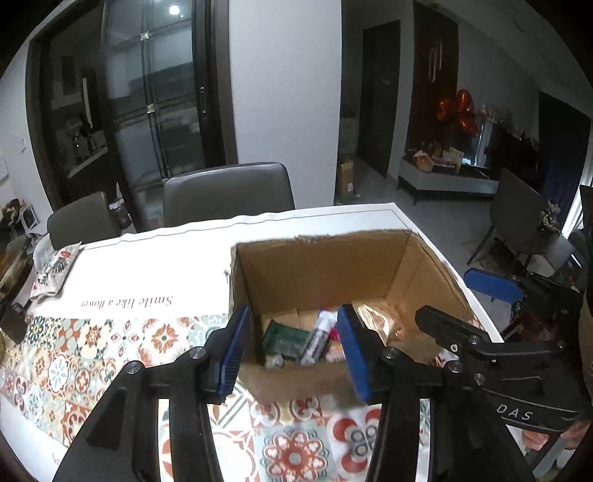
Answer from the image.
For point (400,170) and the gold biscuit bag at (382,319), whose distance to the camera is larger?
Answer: point (400,170)
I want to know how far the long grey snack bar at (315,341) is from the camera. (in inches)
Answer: 10.8 in, roughly.
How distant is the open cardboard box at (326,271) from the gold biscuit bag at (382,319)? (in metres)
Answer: approx 0.104 m
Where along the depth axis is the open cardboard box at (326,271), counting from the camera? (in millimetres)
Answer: 299 mm from the camera.
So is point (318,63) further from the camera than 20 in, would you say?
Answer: Yes
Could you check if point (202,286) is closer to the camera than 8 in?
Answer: No
